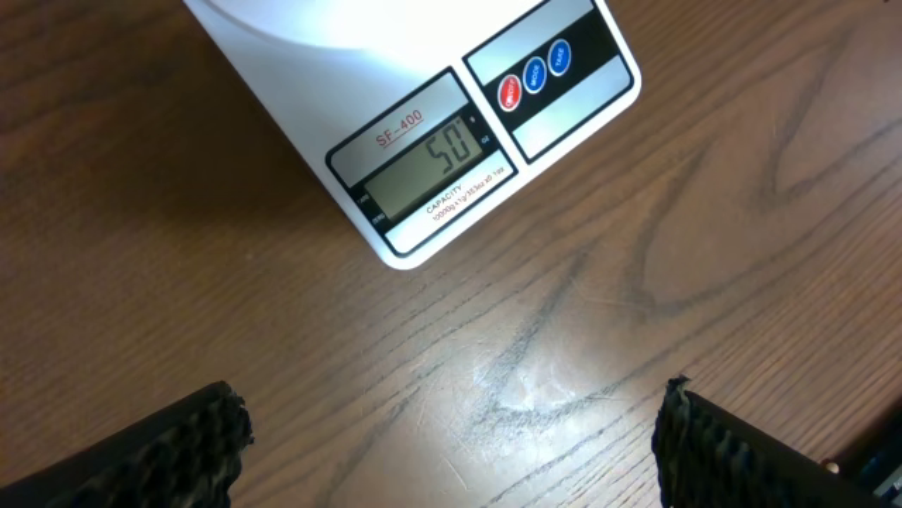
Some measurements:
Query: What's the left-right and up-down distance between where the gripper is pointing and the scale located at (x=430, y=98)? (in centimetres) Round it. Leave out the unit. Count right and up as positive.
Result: (-1, +5)
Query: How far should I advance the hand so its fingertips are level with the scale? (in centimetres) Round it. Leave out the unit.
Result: 13
